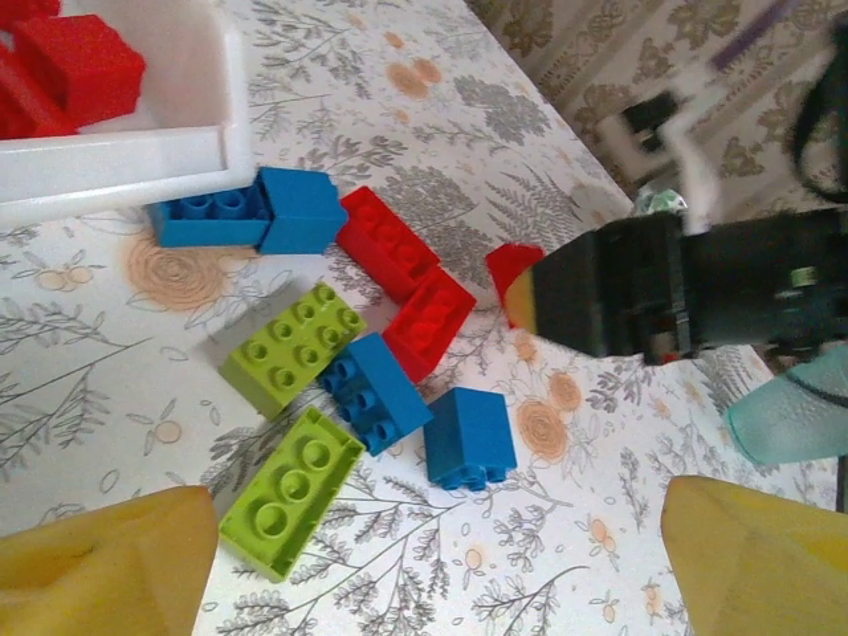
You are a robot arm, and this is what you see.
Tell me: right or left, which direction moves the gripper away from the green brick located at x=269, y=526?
right
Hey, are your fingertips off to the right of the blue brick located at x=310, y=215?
yep
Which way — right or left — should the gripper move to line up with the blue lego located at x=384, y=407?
left
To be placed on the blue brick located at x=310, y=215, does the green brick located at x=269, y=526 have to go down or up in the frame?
up
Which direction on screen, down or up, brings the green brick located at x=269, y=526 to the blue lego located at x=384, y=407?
up
